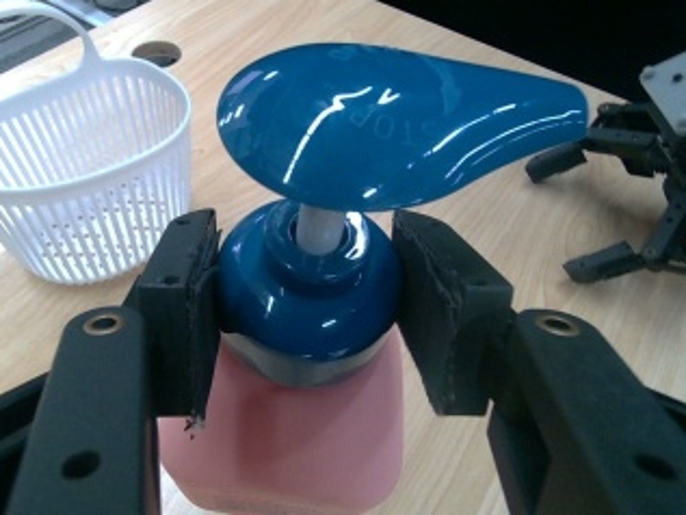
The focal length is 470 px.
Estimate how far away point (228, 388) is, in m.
0.10
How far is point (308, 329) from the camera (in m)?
0.09
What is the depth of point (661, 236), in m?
0.28
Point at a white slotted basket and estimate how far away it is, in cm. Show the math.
Position in the image: (66, 159)
Edge pixels: (0, 238), (101, 60)
Span in pixels = sqrt((101 - 0)^2 + (238 - 60)^2) = 205 px
Physical span ≈ 12.7 cm
Depth = focal length * physical span / span in pixels = 470 * 12.7 / 205 = 29.1 cm
